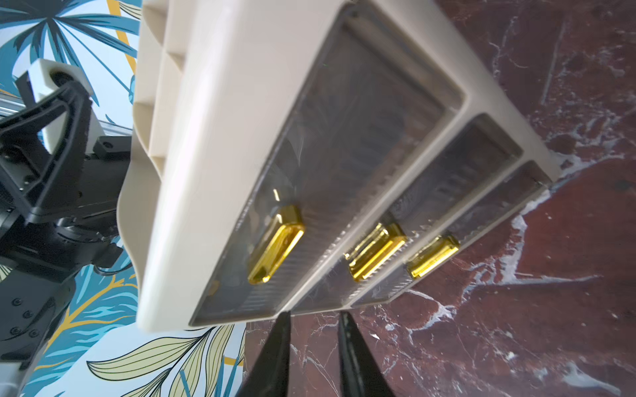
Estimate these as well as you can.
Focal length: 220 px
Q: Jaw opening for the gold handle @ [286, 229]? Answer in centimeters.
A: 1.4cm
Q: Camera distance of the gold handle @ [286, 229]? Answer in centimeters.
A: 9.9cm
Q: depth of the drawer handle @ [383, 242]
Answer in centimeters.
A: 14.3cm
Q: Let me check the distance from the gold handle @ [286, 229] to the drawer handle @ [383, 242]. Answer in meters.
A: 0.073m
